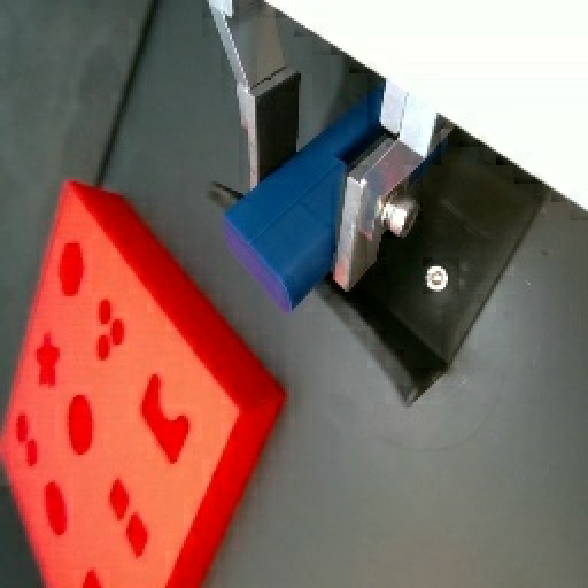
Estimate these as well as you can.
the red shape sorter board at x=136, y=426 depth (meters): 0.246
